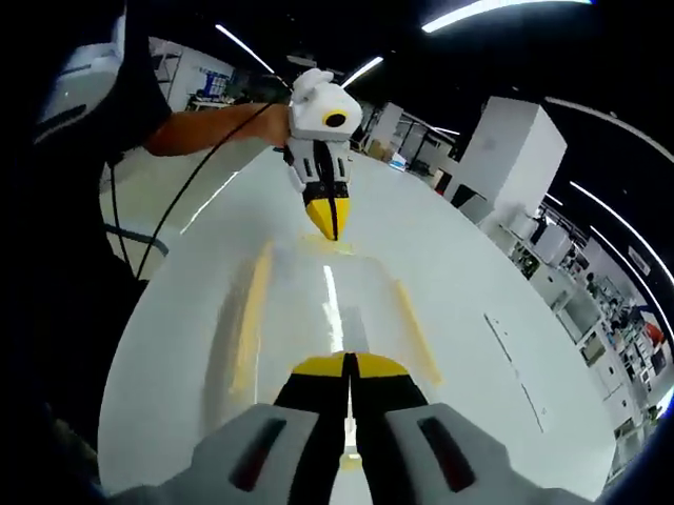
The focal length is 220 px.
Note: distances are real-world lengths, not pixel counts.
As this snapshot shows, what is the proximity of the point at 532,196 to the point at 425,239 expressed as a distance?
305.6 cm

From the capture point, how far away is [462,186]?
259.6cm

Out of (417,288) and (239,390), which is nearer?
(239,390)

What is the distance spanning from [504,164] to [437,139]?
3890 millimetres

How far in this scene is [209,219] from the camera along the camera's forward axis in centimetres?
32.4

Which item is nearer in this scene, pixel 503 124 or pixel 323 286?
pixel 323 286

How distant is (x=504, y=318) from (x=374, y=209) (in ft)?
1.53

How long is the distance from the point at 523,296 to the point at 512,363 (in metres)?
0.44

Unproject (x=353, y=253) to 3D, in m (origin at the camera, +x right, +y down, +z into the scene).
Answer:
(0.008, -0.007, 0.403)

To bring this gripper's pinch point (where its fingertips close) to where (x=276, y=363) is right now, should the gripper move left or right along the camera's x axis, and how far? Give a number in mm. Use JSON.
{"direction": "left", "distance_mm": 81}

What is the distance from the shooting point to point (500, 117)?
2221mm

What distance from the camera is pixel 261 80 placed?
4360 mm

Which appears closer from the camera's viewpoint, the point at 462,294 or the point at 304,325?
the point at 304,325

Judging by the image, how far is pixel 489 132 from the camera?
2.47 m

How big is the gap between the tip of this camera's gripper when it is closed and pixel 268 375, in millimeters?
113

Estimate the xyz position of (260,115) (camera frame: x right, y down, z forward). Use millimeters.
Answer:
(-126, -203, 253)

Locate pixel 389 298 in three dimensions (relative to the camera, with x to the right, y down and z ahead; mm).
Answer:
(63, 65, 338)

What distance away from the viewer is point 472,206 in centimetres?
162.6

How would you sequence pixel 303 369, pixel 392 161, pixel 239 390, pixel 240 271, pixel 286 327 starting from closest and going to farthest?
pixel 303 369, pixel 239 390, pixel 286 327, pixel 240 271, pixel 392 161

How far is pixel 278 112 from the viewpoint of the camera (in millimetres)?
247

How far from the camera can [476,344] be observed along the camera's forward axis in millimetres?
314

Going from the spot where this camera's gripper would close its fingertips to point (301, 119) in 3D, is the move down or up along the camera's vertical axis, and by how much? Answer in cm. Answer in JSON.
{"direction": "up", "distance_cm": 20.7}

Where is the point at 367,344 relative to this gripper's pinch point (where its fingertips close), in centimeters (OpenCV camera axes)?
(1.0, 4.9, 12.1)

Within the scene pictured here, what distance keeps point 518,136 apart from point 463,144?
121.0cm

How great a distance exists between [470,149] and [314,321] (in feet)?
12.23

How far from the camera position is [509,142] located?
2112mm

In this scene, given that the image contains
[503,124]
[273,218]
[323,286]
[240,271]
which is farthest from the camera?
[503,124]
